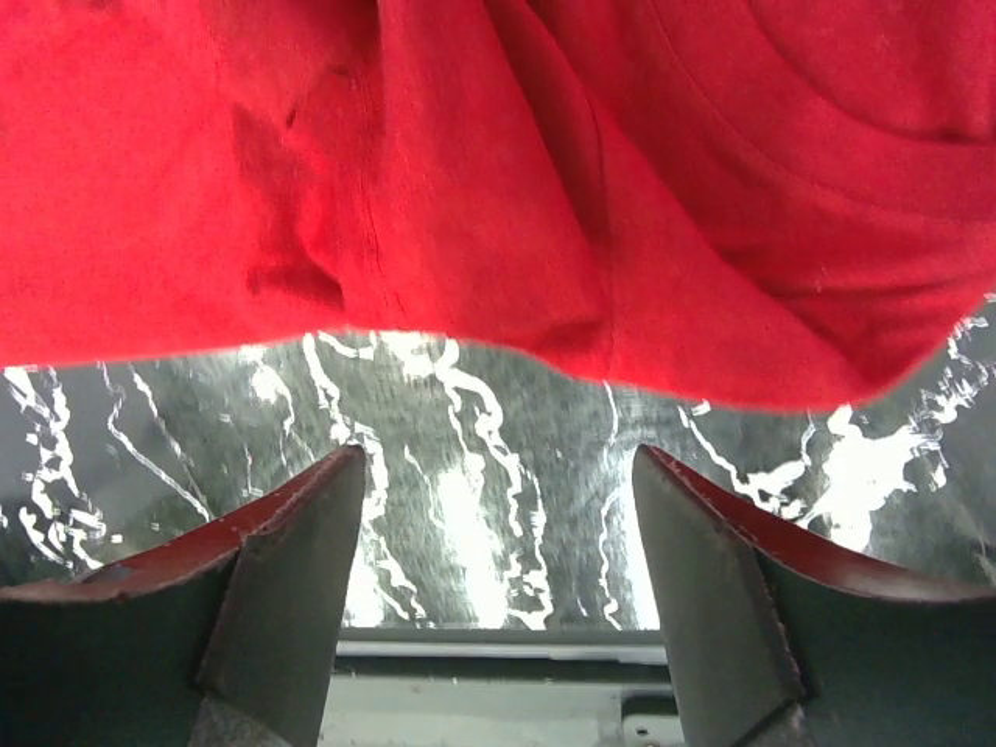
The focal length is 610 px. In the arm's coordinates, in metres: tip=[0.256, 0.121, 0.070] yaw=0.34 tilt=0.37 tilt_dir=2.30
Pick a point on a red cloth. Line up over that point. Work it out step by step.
Red cloth: pixel (724, 201)
Spot straight below the gripper: (526, 343)
Offset right in the image: about 0.055 m
Offset up in the image: about 0.048 m
Image right, in the arm's axes = (cos(yaw), sin(yaw)) = (cos(0.34), sin(0.34)) = (0.943, 0.333)
Image up, in the arm's axes = (-sin(yaw), cos(yaw)) = (-0.333, 0.943)
Move = offset right * image right + offset up * image up = 0.055 * (0.943, 0.333) + 0.048 * (-0.333, 0.943) = (0.036, 0.064) m
New position = tip + move = (0.256, 0.121) + (0.036, 0.064) = (0.292, 0.185) m
Length of the move = sqrt(0.036^2 + 0.064^2) = 0.073 m
Already lined up (within 0.02 m)? 0.073 >= 0.02, so no
